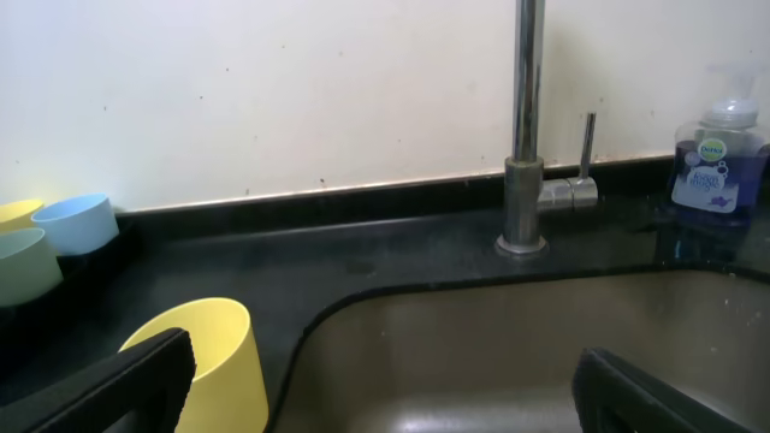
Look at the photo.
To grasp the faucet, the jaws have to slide right.
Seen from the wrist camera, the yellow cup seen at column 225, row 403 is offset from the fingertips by 3.6 inches to the left.
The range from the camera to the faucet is 14.9 inches.
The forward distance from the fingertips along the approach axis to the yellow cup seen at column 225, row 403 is 1.9 inches.
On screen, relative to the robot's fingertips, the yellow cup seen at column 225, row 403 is lower.
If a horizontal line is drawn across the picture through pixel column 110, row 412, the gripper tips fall above it.
